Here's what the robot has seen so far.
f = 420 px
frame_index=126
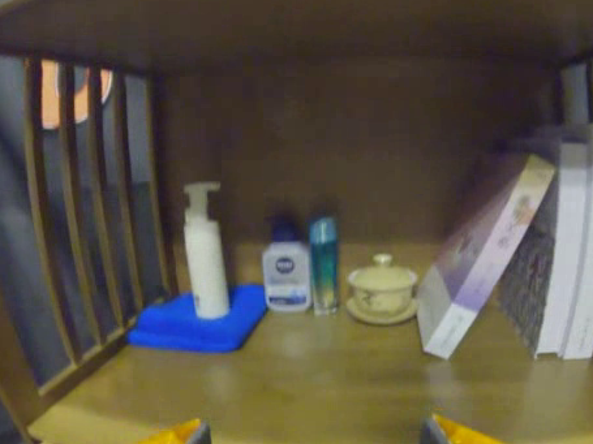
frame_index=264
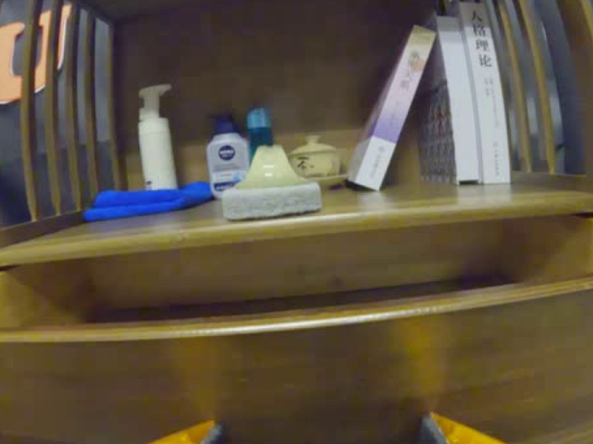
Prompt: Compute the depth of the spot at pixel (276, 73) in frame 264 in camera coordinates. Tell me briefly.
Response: Around 0.603 metres.

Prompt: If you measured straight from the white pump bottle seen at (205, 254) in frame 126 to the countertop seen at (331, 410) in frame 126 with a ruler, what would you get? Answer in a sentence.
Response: They're about 0.262 metres apart.

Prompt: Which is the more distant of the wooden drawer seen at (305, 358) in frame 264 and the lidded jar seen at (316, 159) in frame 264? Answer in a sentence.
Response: The lidded jar is further.

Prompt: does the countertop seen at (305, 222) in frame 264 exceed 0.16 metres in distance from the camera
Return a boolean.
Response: True

